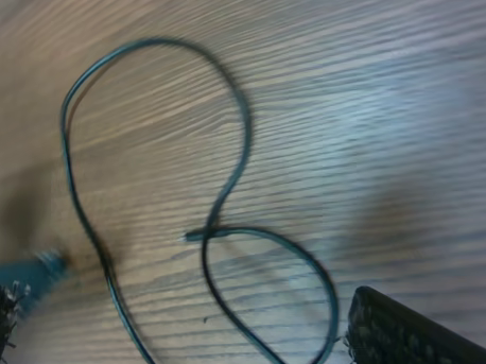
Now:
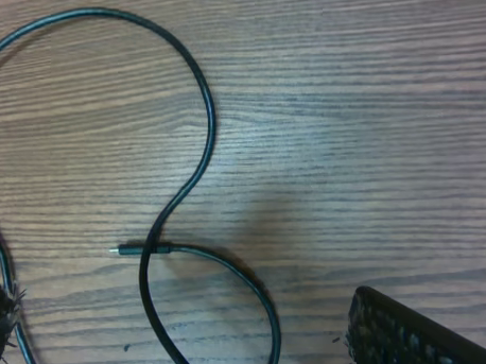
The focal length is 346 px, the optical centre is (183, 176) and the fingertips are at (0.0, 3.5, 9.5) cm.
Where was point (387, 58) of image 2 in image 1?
[410, 20]
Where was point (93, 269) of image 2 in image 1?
[170, 256]
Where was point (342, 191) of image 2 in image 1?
[379, 159]
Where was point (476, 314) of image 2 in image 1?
out of view
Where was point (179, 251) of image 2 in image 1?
[235, 233]
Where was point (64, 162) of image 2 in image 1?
[135, 172]
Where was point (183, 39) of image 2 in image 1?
[213, 48]
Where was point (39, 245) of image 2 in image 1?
[126, 242]
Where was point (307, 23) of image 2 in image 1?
[321, 7]
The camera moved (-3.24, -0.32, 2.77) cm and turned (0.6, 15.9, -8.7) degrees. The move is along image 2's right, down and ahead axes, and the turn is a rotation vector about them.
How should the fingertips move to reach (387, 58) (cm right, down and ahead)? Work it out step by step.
Same point in image 1: (410, 20)
Lens distortion: small
With the camera's turn undone = (410, 20) rotated by (-0.6, -15.9, 8.7) degrees = (308, 69)
Parallax in x = 308 - 387 = -79 px
Pixels from centre = 308 - 183 = 125 px
Depth = (focal length * move right - pixels from centre * move ahead) / parallax = (346 * (-3.24) - 125 * 2.77) / (-79) = (-1121.04 - 346.25) / (-79) = -1467.29 / (-79) = 18.6 cm
Right of the camera = (x - centre x) * depth / focal length = (387 - 183) * 18.6 / 346 = 11.0 cm
Down from the camera = (y - centre y) * depth / focal length = (58 - 176) * 18.6 / 346 = -6.3 cm
Offset = (right, down, depth) - fingertips = (11.0, -6.3, 18.6) - (0.0, 3.5, 9.5) = (11.0, -9.8, 9.1) cm
Is that point where the fingertips would close? no
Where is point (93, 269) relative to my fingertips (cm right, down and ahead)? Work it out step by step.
Same point in image 1: (170, 256)
Lens distortion: small
With the camera's turn undone = (170, 256) rotated by (-0.6, -15.9, 8.7) degrees = (57, 254)
Parallax in x = 57 - 93 = -36 px
Pixels from centre = 57 - 183 = -126 px
Depth = (focal length * move right - pixels from centre * move ahead) / parallax = (346 * (-3.24) - (-126) * 2.77) / (-36) = (-1121.04 - (-349.02)) / (-36) = -772.02 / (-36) = 21.4 cm
Right of the camera = (x - centre x) * depth / focal length = (93 - 183) * 21.4 / 346 = -5.6 cm
Down from the camera = (y - centre y) * depth / focal length = (269 - 176) * 21.4 / 346 = 5.8 cm
Offset = (right, down, depth) - fingertips = (-5.6, 5.8, 21.4) - (0.0, 3.5, 9.5) = (-5.6, 2.3, 11.9) cm
Is that point where the fingertips would close? no
